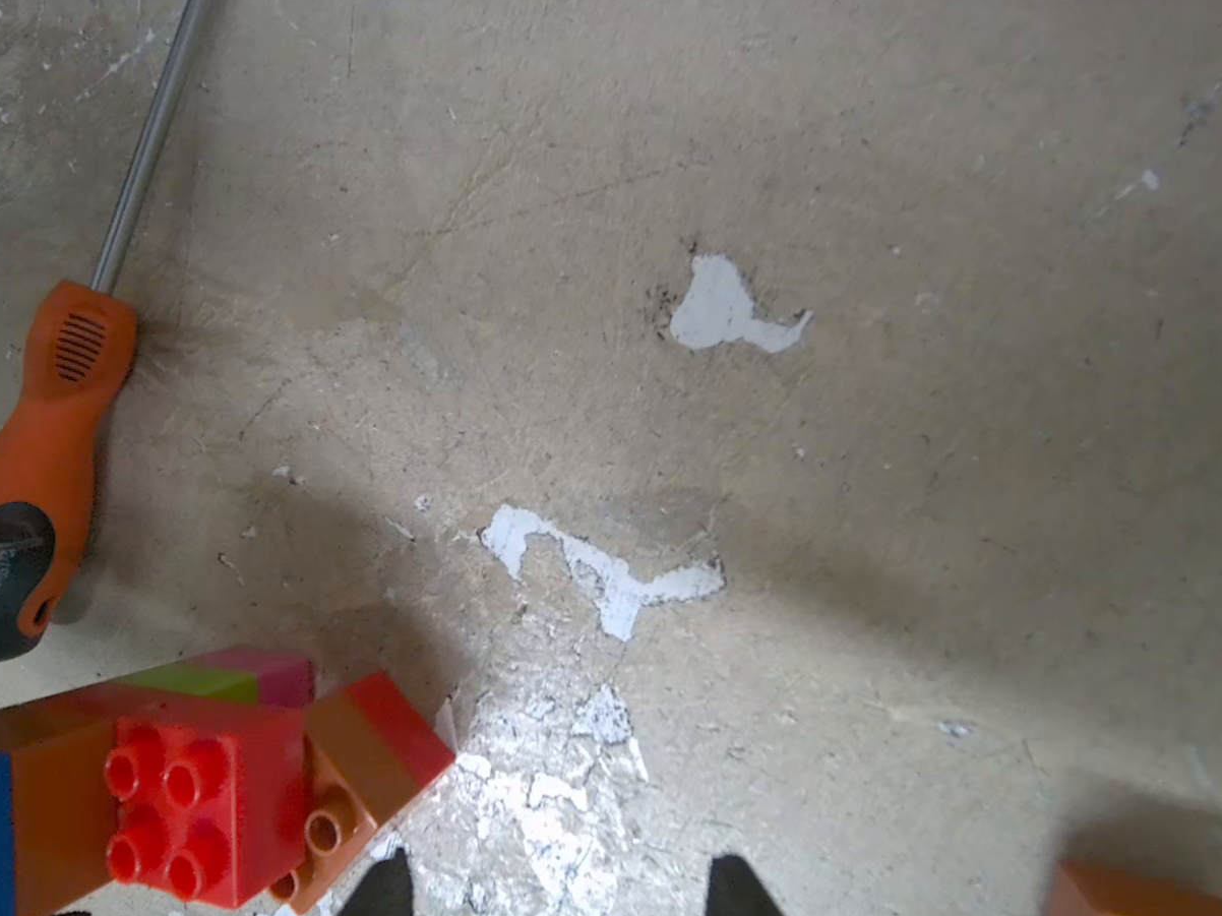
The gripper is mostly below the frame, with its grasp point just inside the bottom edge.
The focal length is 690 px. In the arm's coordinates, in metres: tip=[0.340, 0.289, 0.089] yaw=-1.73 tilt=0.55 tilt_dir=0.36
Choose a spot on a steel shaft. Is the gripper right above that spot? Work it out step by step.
Steel shaft: pixel (155, 139)
Where the gripper would land: (647, 729)
Error right in the image ≈ -0.142 m
Error up in the image ≈ 0.149 m
Image right, in the arm's axes = (cos(yaw), sin(yaw)) = (cos(-1.73), sin(-1.73)) = (-0.159, -0.987)
Image up, in the arm's axes = (-sin(yaw), cos(yaw)) = (0.987, -0.159)
Move = error right × image right + error up × image up = -0.142 × (-0.159, -0.987) + 0.149 × (0.987, -0.159) = (0.170, 0.116) m
Target = tip + move = (0.340, 0.289) + (0.170, 0.116) = (0.510, 0.405) m
Distance to move = √(0.170² + 0.116²) = 0.206 m
Lined up (within 0.02 m)? 0.206 ≥ 0.02, so no
